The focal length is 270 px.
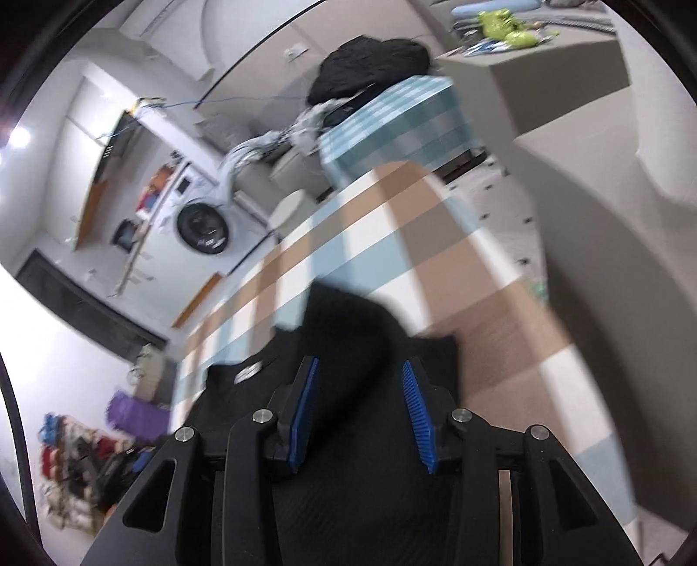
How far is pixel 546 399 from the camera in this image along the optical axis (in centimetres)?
11.4

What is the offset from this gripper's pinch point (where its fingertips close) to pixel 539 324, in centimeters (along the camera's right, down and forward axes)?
(10.6, -2.2, 0.8)

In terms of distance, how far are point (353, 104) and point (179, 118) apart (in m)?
1.255

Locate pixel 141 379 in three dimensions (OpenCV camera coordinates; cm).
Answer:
(-124.7, 44.3, 108.2)

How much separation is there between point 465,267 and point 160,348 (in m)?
3.124

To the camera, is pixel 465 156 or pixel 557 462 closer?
pixel 557 462

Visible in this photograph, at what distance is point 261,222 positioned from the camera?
6.079ft

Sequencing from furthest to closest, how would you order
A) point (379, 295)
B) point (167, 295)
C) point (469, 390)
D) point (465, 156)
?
point (167, 295) → point (465, 156) → point (379, 295) → point (469, 390)

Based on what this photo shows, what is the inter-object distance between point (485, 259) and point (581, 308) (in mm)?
121

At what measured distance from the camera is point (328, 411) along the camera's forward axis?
0.162m

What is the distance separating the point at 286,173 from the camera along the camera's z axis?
1440 millimetres

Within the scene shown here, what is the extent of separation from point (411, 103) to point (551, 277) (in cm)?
82.8

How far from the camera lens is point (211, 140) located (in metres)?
1.427

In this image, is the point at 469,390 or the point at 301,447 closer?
the point at 301,447

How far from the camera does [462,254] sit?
199mm

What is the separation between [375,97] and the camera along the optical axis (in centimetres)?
112.3

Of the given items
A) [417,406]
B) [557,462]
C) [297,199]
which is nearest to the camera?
[557,462]

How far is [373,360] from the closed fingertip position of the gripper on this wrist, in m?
0.051

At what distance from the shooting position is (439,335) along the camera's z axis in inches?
7.03

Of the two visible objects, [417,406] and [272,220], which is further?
[272,220]

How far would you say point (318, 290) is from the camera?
0.698 feet

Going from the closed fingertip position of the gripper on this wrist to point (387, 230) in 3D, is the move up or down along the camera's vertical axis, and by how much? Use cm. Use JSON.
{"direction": "up", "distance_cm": 11.0}

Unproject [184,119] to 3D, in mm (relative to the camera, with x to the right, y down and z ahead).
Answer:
(-1279, -1308, 1271)

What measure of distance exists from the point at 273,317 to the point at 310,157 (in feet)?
4.472

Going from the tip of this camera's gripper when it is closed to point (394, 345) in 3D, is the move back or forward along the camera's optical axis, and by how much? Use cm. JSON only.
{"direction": "forward", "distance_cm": 5.7}

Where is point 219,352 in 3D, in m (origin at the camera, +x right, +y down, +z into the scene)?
(-0.241, 0.088, 0.402)

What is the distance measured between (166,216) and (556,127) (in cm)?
224.0
